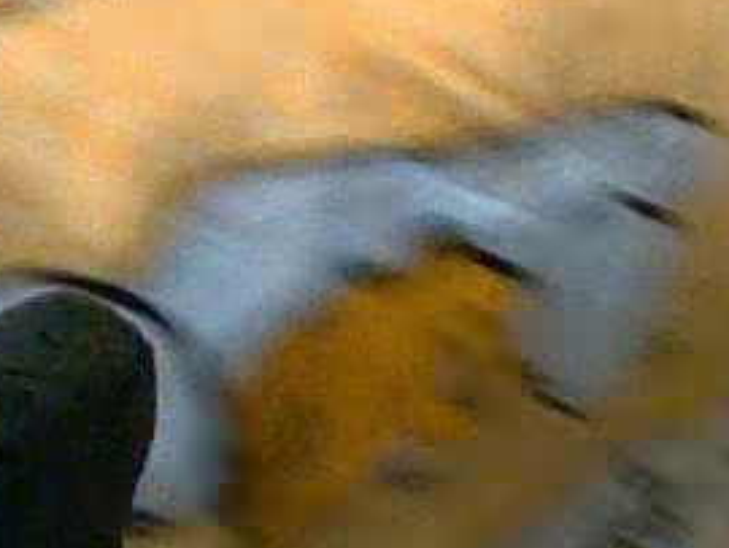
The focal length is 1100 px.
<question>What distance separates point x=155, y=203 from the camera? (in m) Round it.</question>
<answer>about 0.36 meters</answer>
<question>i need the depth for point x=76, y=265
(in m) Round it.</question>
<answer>about 0.36 meters</answer>
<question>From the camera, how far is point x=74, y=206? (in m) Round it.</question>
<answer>about 0.36 meters</answer>
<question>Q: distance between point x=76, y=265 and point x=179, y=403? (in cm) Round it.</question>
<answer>about 6 centimeters</answer>
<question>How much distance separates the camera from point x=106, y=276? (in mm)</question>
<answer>about 361 millimeters</answer>
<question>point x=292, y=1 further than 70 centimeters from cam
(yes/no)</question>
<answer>no</answer>
